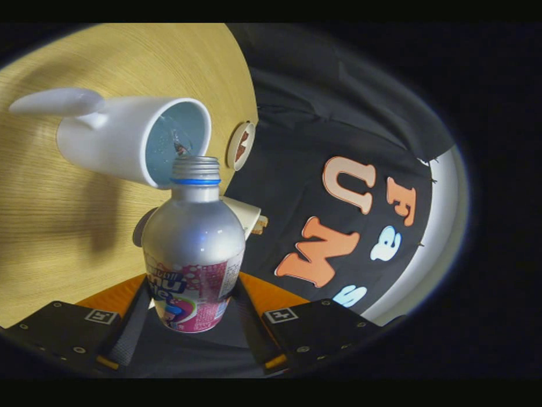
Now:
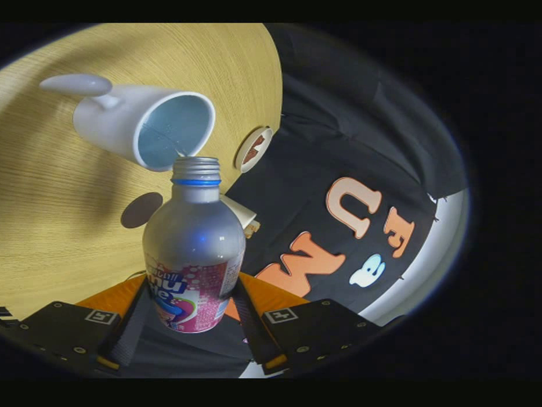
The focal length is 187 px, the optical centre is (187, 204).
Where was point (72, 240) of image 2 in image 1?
[85, 272]
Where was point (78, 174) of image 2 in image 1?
[76, 203]
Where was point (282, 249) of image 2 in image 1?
[295, 238]
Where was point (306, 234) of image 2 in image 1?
[314, 219]
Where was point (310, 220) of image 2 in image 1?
[313, 204]
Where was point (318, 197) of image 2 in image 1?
[315, 181]
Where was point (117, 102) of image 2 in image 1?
[107, 119]
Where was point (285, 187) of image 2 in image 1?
[280, 177]
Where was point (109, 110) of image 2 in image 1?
[100, 128]
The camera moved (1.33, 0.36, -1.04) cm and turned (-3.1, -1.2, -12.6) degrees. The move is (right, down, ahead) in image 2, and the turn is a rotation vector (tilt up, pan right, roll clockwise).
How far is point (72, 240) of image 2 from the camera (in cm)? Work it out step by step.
Same point in image 1: (85, 272)
Lens distortion: too large to triangulate
Estimated depth ≈ 21.7 cm
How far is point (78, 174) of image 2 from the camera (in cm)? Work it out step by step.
Same point in image 1: (76, 203)
Lens distortion: too large to triangulate
Estimated depth ≈ 16.5 cm
